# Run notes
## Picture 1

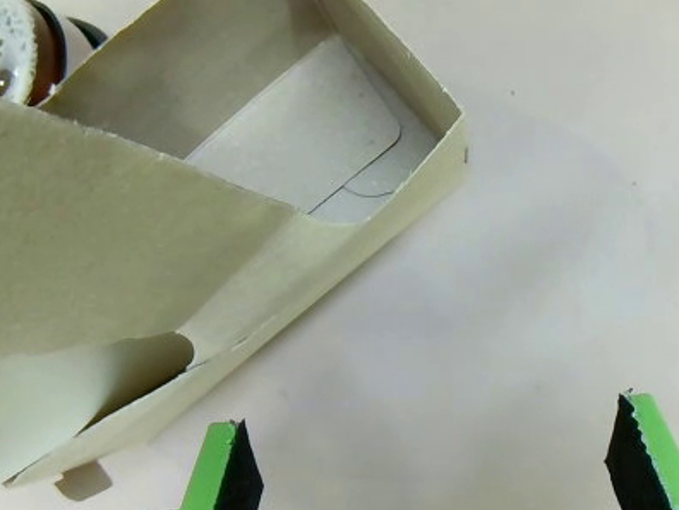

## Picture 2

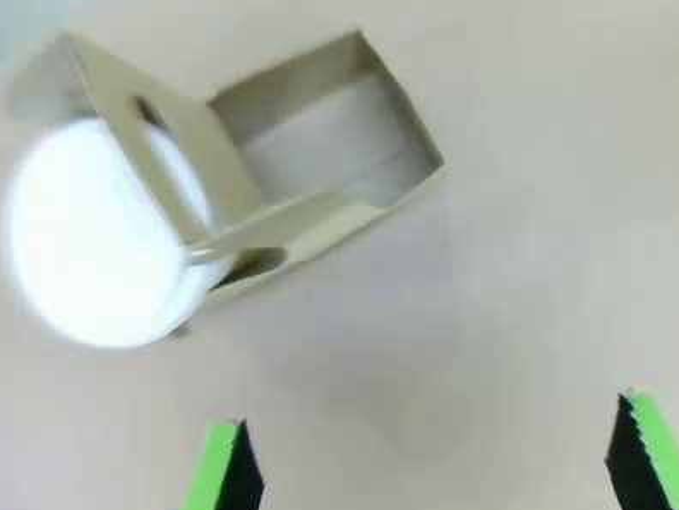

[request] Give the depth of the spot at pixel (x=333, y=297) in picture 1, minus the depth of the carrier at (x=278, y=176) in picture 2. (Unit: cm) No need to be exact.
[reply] -15 cm.
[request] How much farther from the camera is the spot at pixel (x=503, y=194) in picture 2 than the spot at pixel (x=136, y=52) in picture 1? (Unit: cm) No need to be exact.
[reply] 18 cm.
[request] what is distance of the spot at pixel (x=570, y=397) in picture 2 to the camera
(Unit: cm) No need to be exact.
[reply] About 37 cm.
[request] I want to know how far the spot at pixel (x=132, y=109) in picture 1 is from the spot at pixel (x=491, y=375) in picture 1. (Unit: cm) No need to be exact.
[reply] About 17 cm.
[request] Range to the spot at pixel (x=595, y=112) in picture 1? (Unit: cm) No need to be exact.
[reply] About 23 cm.
